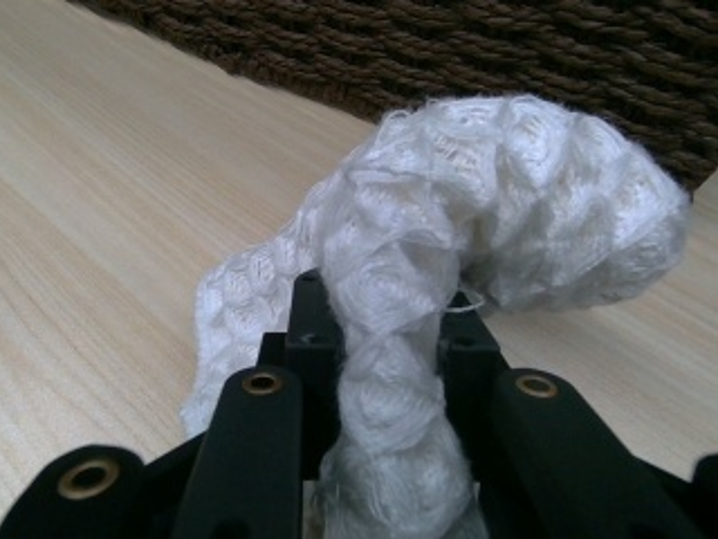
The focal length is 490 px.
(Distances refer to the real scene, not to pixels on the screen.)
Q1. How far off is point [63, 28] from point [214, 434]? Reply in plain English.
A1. Straight line: 9.7 inches.

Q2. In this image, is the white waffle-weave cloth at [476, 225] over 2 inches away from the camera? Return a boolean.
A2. True

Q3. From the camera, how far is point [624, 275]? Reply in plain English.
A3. Close to 3.5 inches.

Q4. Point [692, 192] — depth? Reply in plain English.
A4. I'd estimate 6.8 inches.

